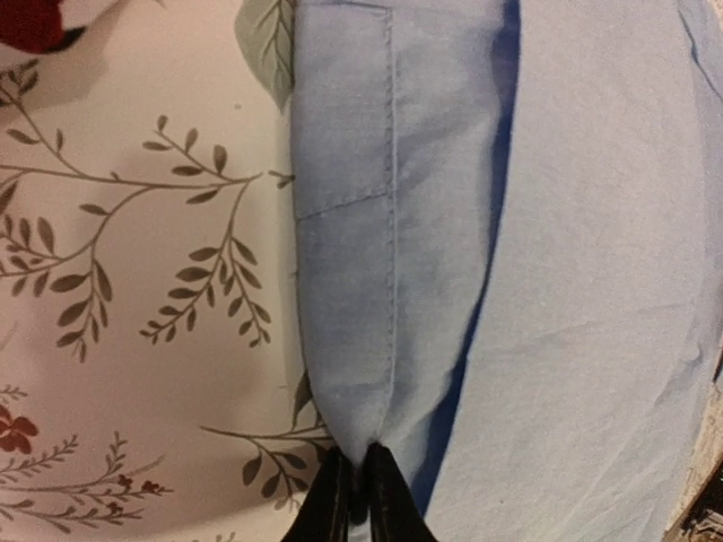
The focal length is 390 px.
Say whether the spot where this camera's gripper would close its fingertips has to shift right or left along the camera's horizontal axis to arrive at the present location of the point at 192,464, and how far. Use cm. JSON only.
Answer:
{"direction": "left", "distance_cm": 4.1}

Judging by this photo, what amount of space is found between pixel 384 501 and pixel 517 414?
0.06m

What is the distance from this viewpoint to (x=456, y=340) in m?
0.09

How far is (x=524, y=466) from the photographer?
110mm

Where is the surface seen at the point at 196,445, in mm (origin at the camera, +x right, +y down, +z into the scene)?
(-39, 43, 80)

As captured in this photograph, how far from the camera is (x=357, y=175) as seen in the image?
0.260ft

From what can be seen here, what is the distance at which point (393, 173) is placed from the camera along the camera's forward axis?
0.08 m

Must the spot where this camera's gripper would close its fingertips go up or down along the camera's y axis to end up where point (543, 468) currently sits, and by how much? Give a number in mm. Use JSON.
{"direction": "down", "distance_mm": 21}

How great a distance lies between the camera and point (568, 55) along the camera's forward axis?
0.09 meters

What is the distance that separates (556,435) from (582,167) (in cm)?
8.9

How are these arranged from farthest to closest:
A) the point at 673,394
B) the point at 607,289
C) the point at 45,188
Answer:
the point at 673,394, the point at 607,289, the point at 45,188

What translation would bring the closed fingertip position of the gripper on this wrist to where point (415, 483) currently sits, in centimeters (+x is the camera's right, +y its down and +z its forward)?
(1.6, 1.0, 0.3)

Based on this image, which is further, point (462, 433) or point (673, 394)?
point (673, 394)

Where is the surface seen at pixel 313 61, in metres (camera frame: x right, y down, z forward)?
(-0.010, -0.045, 0.076)

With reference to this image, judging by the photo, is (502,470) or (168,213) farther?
(502,470)

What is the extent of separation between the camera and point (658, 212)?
0.12m

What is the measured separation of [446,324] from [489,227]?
0.03 metres

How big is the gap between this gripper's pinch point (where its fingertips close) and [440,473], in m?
0.03

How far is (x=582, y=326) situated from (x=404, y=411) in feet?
0.22

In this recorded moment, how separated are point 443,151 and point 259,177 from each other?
41 millimetres

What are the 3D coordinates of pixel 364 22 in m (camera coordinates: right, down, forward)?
(0.001, -0.055, 0.076)

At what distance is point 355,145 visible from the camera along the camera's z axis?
7.8 centimetres

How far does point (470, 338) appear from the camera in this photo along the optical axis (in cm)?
9.1

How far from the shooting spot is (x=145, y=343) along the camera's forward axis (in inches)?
2.89

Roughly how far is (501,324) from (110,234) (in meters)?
0.10

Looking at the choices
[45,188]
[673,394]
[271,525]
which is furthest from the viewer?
[673,394]

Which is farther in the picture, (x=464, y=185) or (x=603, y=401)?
(x=603, y=401)
